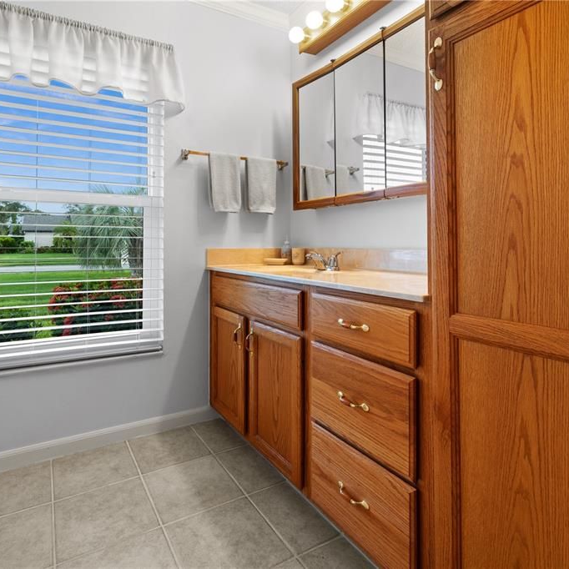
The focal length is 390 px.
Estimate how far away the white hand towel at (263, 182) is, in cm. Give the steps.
Edges: (263, 158), (260, 213)
Real span ≈ 32.4 cm
Apparent span = √((263 - 260)² + (213 - 158)²) = 55 px
Distance = focal length · real span / apparent span = 390 · 32.4 / 55 = 229.7 cm
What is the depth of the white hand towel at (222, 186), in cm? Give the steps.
Edges: (223, 153), (225, 212)
Real span ≈ 33.0 cm
Apparent span = √((225 - 223)² + (212 - 153)²) = 59 px
Distance = focal length · real span / apparent span = 390 · 33.0 / 59 = 218.1 cm
